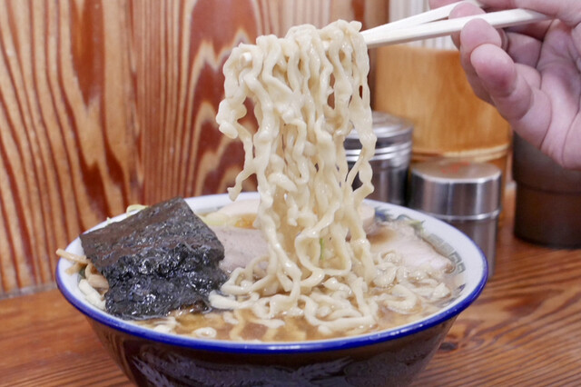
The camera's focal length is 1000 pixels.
- the nori seaweed sheet @ x=157, y=261 physical width: 6.6 cm
- approx. length of the blue rim of bowl @ x=274, y=348: 17.6 cm
- the stainless steel shaker @ x=461, y=199 span across: 5.3 cm
- farther of the stainless steel shaker @ x=461, y=199 and the blue rim of bowl @ x=274, y=348: The stainless steel shaker
